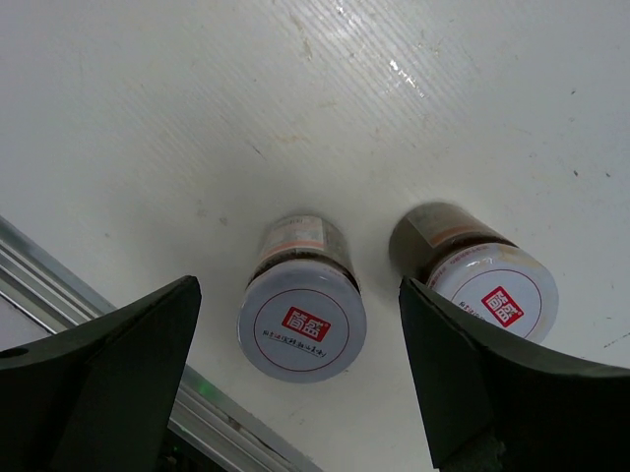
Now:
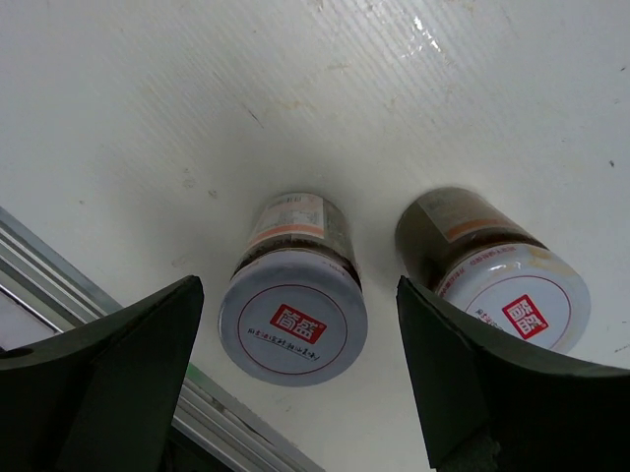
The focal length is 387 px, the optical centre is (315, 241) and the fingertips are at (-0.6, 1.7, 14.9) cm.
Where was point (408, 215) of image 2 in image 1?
[398, 229]
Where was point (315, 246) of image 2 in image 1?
[317, 256]
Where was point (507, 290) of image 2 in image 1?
[483, 283]
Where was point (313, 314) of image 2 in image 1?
[318, 314]
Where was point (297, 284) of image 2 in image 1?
[303, 288]
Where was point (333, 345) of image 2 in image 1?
[337, 342]
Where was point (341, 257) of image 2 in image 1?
[340, 265]
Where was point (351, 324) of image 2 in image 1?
[352, 321]
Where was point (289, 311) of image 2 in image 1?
[298, 312]
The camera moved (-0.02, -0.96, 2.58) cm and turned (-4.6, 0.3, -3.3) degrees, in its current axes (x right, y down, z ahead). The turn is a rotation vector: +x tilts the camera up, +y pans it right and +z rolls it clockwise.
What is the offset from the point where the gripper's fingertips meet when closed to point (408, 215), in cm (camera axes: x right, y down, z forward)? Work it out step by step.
Match in image 1: (398, 229)
Lens distortion: small, but the point shifts too little to triangulate reliably
Depth by eye ≈ 22.7 cm
Right of the camera = (x − centre x) × depth ÷ focal length = (408 − 315) × 22.7 ÷ 387 = 5.5 cm
Down from the camera = (y − centre y) × depth ÷ focal length = (215 − 241) × 22.7 ÷ 387 = -1.5 cm
Offset = (right, down, depth) − fingertips = (5.5, -1.5, 22.7) − (-0.6, 1.7, 14.9) = (6.1, -3.2, 7.8) cm
Would closing now pinch that exact spot? no
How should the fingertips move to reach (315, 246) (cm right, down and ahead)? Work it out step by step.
Match in image 1: (317, 256)
Lens distortion: small
Corrected for the turn = (317, 256) rotated by (4.6, -0.3, 3.3) degrees = (315, 225)
Disparity in y = 225 − 246 = -21 px
Pixels from centre = 225 − 241 = -16 px
Depth = (focal length × move down − pixels from centre × move ahead) ÷ disparity = (387 × (-0.96) − (-16) × 2.58) ÷ (-21) = (-371.52 − (-41.28)) ÷ (-21) = -330.24 ÷ (-21) = 15.7 cm
Right of the camera = (x − centre x) × depth ÷ focal length = (315 − 315) × 15.7 ÷ 387 = 0.0 cm
Down from the camera = (y − centre y) × depth ÷ focal length = (246 − 241) × 15.7 ÷ 387 = 0.2 cm
Offset = (right, down, depth) − fingertips = (0.0, 0.2, 15.7) − (-0.6, 1.7, 14.9) = (0.6, -1.5, 0.8) cm
Would closing now pinch that exact spot? no
